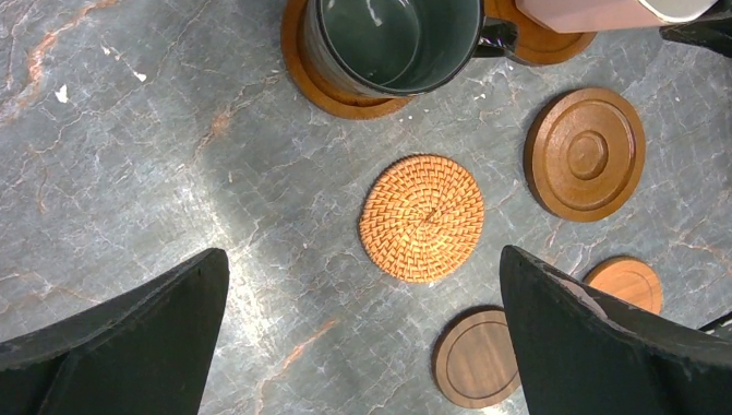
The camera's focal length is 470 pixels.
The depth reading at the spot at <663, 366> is 2.7 inches.
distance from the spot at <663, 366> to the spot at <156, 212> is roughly 12.3 inches
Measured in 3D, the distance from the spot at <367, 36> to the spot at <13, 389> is 11.8 inches.
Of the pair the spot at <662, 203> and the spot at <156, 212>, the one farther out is the spot at <662, 203>.
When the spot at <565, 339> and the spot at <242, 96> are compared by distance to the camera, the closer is the spot at <565, 339>.
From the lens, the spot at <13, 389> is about 2.3 inches away.
